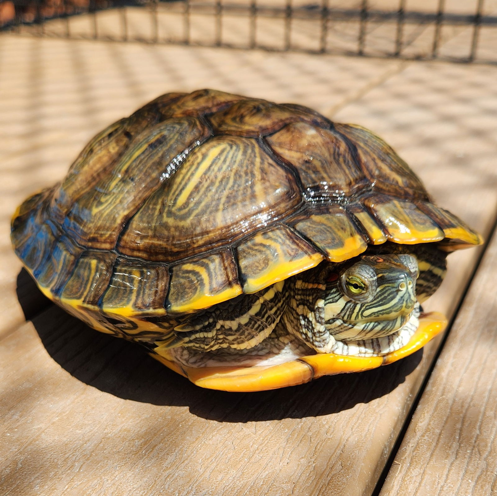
Question: If I'm looking through this camera, how far away is the turtle shell at pixel (216, 208)?
Answer: From the viewpoint of this photo, the turtle shell at pixel (216, 208) is 10.4 inches away.

Question: Camera distance of pixel (248, 356)?
Answer: The depth of pixel (248, 356) is 10.7 inches.

Question: How far off is pixel (60, 425) from the turtle shell at pixel (216, 208)?
Answer: The distance from the turtle shell at pixel (216, 208) to pixel (60, 425) is 3.3 inches.

Question: What depth does the camera see pixel (60, 425) at?
Answer: In this image, the depth of pixel (60, 425) is roughly 9.8 inches.

Question: Estimate the camera's range to pixel (284, 137).
Answer: Looking through the camera, pixel (284, 137) is about 10.9 inches away.

Question: Can you tell how far pixel (168, 216) is from the camera?
Answer: The depth of pixel (168, 216) is 10.5 inches.

